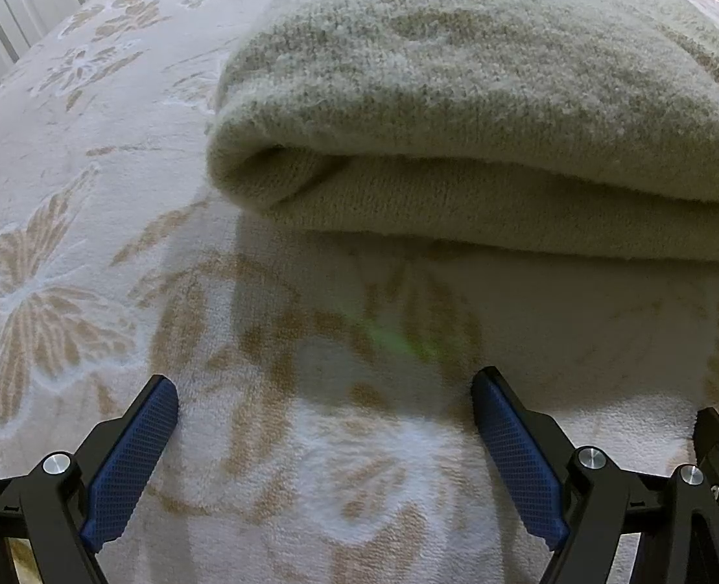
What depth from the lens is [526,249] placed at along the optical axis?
0.121 meters

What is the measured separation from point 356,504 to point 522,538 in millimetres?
47

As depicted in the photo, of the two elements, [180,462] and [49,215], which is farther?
[49,215]

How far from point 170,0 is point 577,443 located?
0.483 m

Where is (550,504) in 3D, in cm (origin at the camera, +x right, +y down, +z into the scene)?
(3.9, 4.3, 6.6)

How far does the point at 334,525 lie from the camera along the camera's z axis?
0.093 metres

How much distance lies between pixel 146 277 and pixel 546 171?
0.446 feet

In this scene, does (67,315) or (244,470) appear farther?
(67,315)

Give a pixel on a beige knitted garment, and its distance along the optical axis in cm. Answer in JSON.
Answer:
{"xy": [506, 94], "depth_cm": 8.3}

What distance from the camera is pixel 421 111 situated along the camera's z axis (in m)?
0.086

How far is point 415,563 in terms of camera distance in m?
0.088

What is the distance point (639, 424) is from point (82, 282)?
203mm

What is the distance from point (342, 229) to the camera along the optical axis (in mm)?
123

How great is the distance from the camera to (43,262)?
136 millimetres

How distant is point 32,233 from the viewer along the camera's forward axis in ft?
0.477

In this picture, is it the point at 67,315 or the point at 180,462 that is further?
the point at 67,315

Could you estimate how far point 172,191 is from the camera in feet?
0.494

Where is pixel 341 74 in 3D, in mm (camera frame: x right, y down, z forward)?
(-3, -52, 87)
